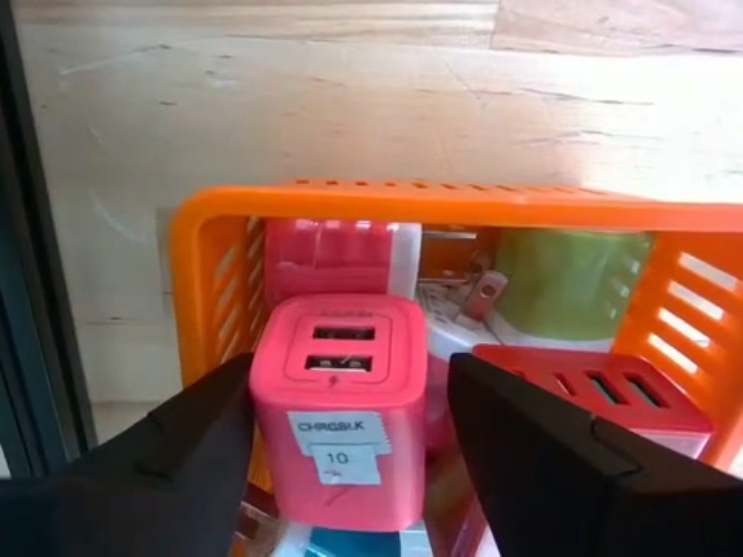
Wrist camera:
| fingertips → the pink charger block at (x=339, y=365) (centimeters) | 2.1 |
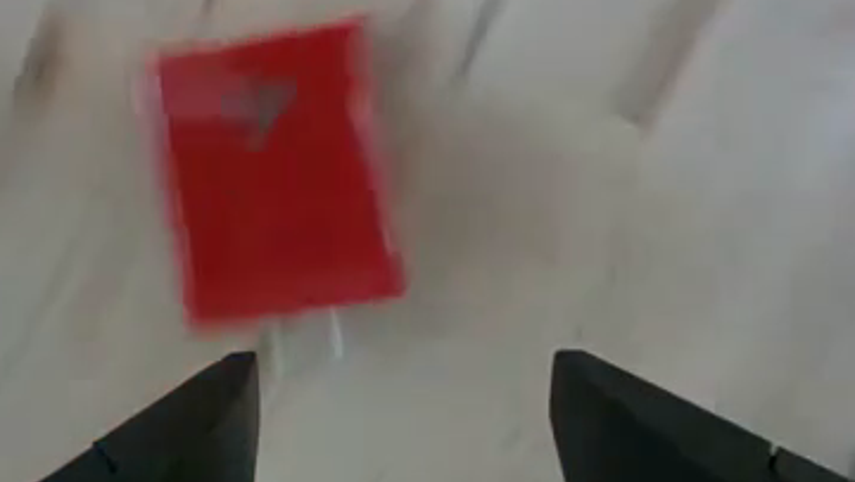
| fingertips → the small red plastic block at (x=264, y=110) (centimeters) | 5.7 |
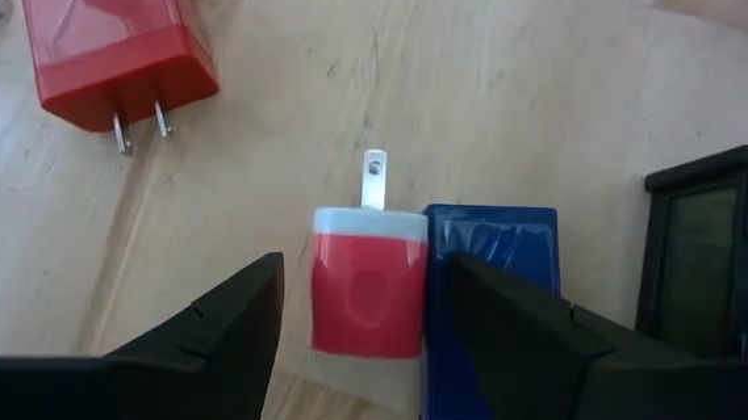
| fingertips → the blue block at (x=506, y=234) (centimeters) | 3.6 |
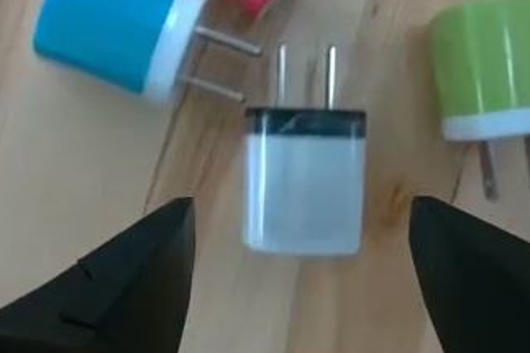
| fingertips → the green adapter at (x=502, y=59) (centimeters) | 5.9 |
